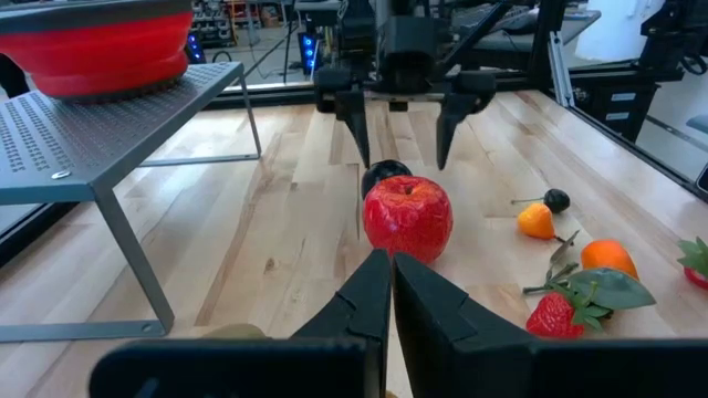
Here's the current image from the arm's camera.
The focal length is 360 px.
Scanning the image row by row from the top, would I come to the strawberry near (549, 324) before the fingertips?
No
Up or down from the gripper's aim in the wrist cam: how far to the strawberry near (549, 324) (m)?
Down by 0.105 m
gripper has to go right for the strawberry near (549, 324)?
Yes
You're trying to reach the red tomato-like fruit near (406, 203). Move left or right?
Right
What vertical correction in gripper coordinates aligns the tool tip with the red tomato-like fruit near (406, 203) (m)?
Down by 0.045 m
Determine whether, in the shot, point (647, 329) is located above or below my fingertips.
Below
